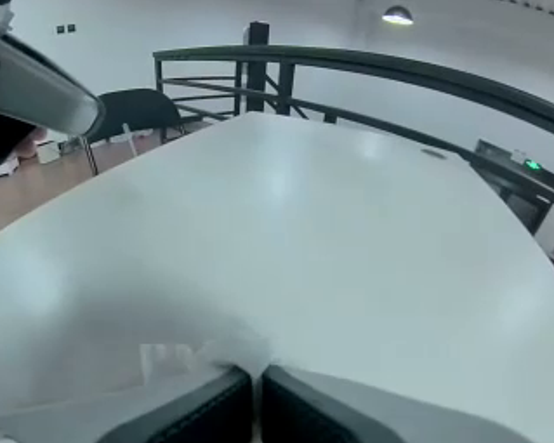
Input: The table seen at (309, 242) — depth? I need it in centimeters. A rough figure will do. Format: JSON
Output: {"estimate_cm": 24}
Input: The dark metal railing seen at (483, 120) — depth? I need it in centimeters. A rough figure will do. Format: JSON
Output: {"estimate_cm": 397}
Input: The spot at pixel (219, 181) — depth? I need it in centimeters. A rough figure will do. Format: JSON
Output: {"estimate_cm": 33}
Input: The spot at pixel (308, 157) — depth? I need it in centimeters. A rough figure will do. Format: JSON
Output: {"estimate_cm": 44}
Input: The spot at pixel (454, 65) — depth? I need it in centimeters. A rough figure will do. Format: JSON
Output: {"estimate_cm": 395}
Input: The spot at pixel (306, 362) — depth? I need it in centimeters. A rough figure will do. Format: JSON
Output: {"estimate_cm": 14}
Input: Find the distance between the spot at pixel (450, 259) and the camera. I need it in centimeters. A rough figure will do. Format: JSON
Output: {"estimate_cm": 24}
